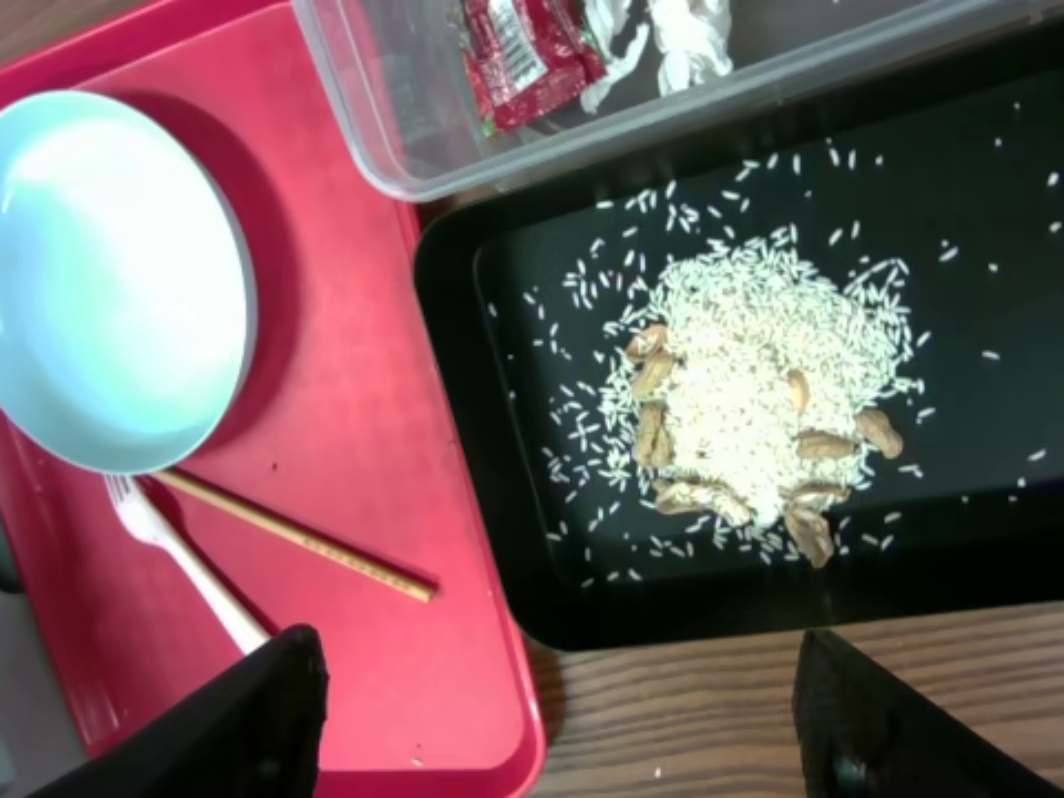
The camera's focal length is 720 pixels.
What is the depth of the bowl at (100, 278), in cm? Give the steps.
Real size ≈ 18.2 cm
Opposite edges: (11, 105), (185, 454)
Size in the image = √((185 − 11)² + (454 − 105)²) = 390 px
Depth = focal length × real size ÷ size in the image = 720 × 18.2 ÷ 390 = 33.6 cm
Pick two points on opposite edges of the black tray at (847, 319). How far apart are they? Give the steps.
Real size ≈ 19.6 cm
Opposite edges: (823, 95), (880, 617)
Size in the image = √((880 − 823)² + (617 − 95)²) = 525 px
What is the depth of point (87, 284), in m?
0.365
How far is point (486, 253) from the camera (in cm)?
31.1
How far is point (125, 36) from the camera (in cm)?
32.6
